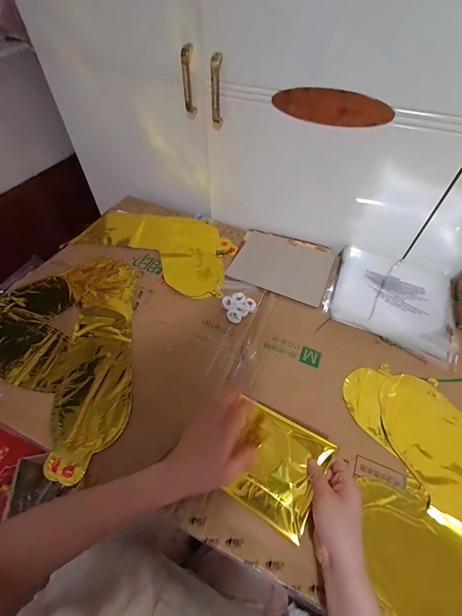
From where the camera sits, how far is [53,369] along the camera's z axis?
0.48 m

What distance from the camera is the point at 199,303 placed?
1.879ft

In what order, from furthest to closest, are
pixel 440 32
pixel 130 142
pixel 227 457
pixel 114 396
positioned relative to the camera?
pixel 130 142
pixel 440 32
pixel 114 396
pixel 227 457

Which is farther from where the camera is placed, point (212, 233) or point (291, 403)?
point (212, 233)

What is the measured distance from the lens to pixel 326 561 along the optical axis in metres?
0.30

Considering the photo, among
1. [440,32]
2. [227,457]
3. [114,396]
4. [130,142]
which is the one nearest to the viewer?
[227,457]

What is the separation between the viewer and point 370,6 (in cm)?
49.6

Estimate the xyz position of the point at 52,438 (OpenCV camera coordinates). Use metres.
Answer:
(-0.259, 0.190, 0.422)

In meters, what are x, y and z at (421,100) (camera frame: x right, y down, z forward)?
(0.381, -0.414, 0.580)

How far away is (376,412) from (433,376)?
133 mm

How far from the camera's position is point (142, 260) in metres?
0.65

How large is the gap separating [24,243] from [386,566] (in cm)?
120.0

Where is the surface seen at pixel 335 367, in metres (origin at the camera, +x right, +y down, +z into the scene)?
(0.176, 0.101, 0.492)

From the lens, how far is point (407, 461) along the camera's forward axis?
403 mm

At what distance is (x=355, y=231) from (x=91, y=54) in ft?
2.83

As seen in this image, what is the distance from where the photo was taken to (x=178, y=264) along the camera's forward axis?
2.063 ft

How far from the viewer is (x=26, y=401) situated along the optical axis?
0.45 m

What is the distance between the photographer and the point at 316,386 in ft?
1.55

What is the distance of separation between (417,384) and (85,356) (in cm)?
55.6

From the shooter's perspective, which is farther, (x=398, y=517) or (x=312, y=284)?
(x=312, y=284)

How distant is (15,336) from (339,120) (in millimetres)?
685

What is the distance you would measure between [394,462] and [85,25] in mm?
1175

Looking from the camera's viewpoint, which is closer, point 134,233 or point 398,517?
point 398,517
